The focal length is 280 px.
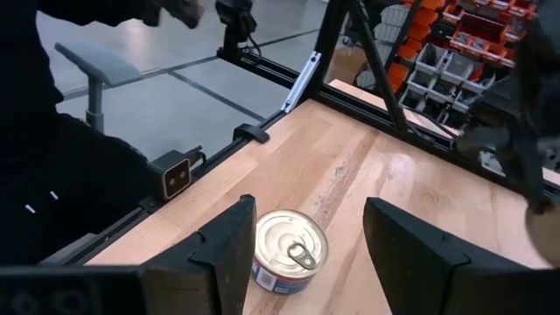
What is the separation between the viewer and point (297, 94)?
23.69 inches

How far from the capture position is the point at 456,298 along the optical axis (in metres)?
0.06

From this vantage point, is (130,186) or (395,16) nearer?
(130,186)

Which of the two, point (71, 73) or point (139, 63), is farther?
point (139, 63)

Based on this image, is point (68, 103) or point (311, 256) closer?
point (311, 256)

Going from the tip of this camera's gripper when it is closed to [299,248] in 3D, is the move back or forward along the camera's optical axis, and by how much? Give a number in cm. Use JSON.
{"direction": "forward", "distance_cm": 18.5}

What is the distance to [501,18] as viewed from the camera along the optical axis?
1.74m

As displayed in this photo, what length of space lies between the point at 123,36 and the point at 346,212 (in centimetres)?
321.9

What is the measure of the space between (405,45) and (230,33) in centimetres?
213.9

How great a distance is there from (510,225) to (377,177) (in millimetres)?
230

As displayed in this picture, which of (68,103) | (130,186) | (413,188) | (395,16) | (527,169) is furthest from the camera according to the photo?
(395,16)

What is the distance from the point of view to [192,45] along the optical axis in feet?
9.94

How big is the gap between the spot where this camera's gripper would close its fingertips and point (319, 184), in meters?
0.34

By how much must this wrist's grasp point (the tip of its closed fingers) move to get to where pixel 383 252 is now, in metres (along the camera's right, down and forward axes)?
(0.021, 0.010, -0.022)

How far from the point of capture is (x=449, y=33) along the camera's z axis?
6.375 feet

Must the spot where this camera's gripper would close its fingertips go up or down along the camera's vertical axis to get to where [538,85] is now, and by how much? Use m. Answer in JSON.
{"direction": "up", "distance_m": 0.100}

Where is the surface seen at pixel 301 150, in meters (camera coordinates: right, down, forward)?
(0.035, -0.015, 0.499)

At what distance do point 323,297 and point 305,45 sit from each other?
146.87 inches

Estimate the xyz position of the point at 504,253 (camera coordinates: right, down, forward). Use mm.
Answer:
(328, 138, 411)

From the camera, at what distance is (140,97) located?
6.684 feet

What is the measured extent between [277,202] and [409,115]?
19.07 inches

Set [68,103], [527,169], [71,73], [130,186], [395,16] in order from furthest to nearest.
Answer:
[395,16], [71,73], [68,103], [130,186], [527,169]

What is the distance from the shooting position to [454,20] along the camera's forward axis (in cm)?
187.4

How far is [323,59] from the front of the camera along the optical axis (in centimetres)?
61.3

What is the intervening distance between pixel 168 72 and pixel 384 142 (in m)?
2.32

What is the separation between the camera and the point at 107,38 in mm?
2696

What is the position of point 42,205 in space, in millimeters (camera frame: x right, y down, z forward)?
(-438, 84, 512)
